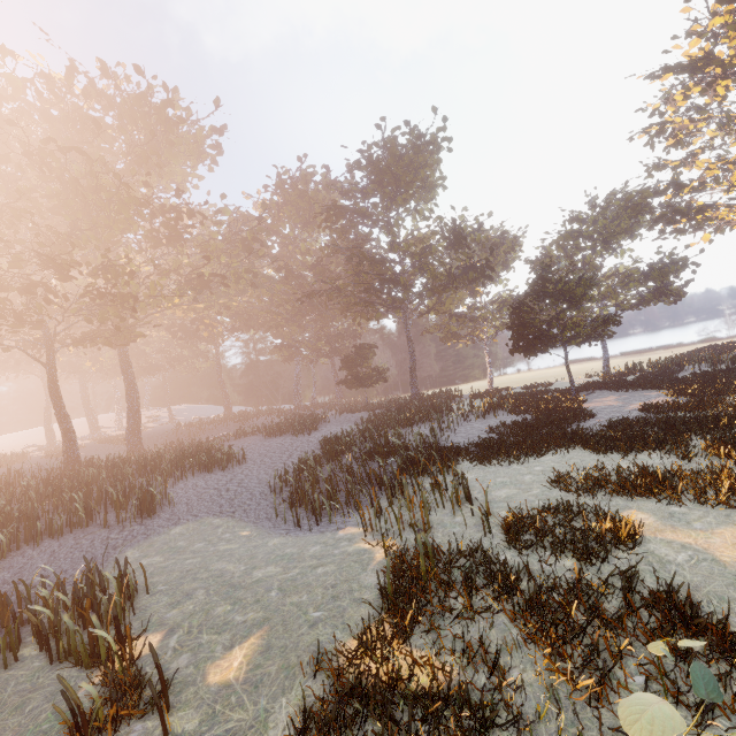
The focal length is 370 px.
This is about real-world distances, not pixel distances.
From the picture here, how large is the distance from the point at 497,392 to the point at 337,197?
37.7 meters

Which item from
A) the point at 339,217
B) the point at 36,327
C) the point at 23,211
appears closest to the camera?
the point at 23,211

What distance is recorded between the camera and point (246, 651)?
20.6 ft

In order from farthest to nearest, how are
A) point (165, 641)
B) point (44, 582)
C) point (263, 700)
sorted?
point (44, 582), point (165, 641), point (263, 700)

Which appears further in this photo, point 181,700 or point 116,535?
point 116,535

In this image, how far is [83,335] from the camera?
29016 mm

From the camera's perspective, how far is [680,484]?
8.59 metres

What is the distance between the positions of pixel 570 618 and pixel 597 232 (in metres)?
41.4

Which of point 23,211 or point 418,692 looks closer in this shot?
point 418,692

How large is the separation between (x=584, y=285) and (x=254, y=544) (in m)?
23.7

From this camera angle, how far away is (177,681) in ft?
19.4

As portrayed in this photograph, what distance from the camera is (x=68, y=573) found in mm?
11188

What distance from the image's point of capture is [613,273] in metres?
42.7

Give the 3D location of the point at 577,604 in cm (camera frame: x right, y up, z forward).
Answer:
(319, -359, 560)

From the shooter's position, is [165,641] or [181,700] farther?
[165,641]

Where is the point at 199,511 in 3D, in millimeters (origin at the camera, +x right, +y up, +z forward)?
(-7286, -6192, 15914)

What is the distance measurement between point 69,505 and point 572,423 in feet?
79.3

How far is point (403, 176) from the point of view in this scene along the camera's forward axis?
108 feet

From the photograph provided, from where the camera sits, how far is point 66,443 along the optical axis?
2447 centimetres

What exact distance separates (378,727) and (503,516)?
6.02 m

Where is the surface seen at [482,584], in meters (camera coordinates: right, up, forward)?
(2.00, -3.79, 6.44)

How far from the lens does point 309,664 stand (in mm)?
5535

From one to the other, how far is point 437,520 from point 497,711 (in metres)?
6.05
